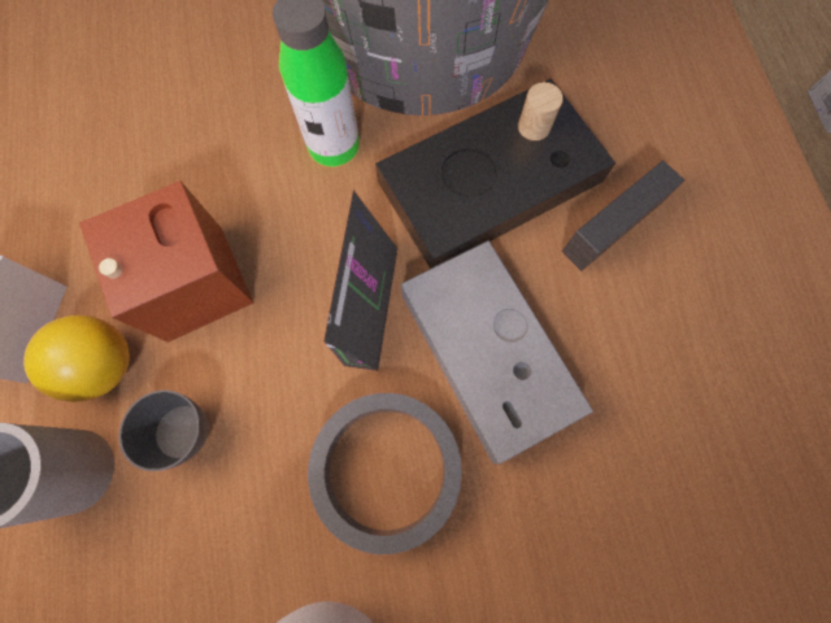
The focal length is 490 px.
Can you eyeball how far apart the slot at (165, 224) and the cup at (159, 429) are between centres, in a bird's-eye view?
0.122 m.
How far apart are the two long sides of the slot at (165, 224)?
0.016 m.
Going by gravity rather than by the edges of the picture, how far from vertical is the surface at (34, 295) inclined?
0 deg.
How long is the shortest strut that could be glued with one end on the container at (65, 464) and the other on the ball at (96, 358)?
0.016 m.
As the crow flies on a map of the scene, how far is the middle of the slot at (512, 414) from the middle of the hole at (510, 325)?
0.059 m.
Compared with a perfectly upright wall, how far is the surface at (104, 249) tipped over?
90 deg.
